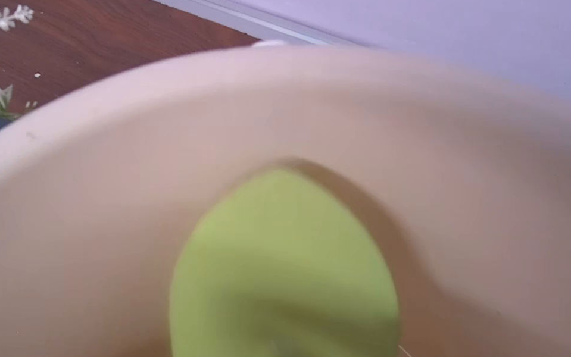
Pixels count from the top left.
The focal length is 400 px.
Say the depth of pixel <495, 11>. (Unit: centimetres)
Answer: 30.3 cm.
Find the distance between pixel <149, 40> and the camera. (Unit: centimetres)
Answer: 39.6 cm.
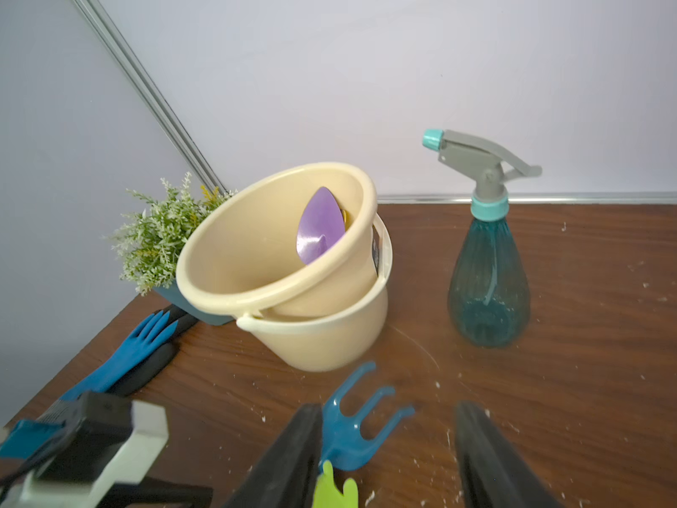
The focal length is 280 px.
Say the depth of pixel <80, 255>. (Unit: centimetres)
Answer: 62.6 cm.
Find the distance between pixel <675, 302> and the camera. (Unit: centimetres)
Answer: 28.2 cm.
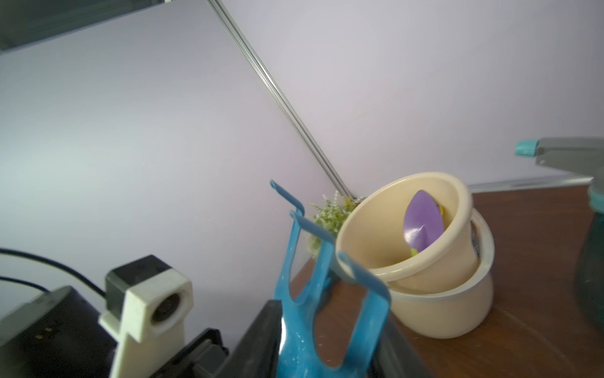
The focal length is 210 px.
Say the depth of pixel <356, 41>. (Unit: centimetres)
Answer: 51.5 cm.
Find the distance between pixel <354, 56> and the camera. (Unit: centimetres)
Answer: 54.1 cm.
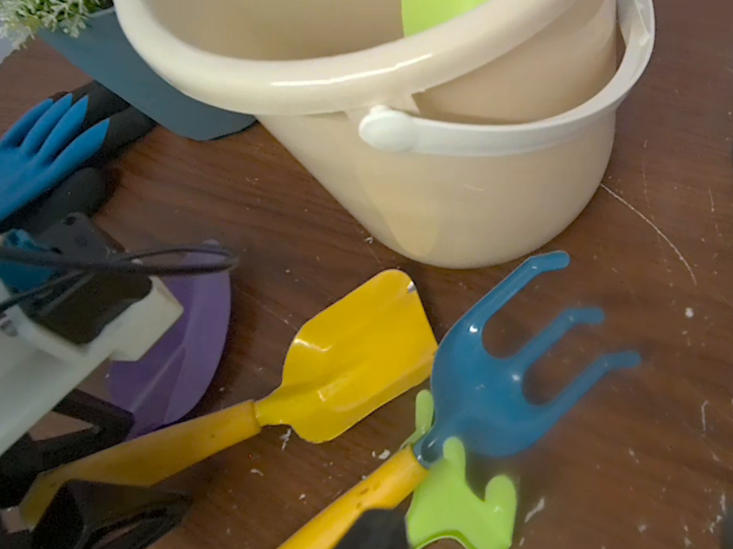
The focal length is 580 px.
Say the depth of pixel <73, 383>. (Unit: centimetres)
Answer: 26.1 cm.
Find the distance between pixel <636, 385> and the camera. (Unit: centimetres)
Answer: 28.6 cm.
